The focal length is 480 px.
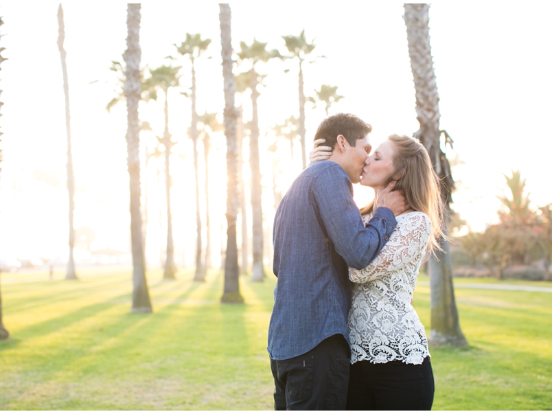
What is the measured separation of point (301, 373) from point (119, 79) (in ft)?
101

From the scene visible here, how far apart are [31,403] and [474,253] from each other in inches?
1094

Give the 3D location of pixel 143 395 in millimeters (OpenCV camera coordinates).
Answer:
(-1692, 2410, 6112)

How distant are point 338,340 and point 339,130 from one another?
1128 mm

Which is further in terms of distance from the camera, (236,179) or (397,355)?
(236,179)

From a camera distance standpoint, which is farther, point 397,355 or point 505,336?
point 505,336

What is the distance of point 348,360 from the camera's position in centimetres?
240

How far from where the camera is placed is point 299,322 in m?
2.38

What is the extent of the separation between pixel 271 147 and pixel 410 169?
157ft

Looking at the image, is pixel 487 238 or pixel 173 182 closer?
pixel 487 238

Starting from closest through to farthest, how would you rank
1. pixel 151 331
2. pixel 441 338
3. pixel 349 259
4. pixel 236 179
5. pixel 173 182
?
1. pixel 349 259
2. pixel 441 338
3. pixel 151 331
4. pixel 236 179
5. pixel 173 182

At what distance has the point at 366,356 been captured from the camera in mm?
2460

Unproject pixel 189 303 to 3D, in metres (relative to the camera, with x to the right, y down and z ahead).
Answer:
(-3.08, 3.44, 16.92)

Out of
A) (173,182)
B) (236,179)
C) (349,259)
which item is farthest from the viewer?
(173,182)

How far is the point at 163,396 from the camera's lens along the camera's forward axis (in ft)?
19.8

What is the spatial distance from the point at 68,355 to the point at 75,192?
62.0 meters

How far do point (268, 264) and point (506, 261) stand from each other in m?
44.3

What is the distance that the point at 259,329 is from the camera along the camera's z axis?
36.8 feet

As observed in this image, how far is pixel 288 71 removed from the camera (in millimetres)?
29152

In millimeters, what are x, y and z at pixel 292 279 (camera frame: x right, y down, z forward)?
(87, 375, 2453)

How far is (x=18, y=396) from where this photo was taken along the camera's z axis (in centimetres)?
600

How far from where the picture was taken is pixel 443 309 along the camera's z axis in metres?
8.55

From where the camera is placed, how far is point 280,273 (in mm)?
2547
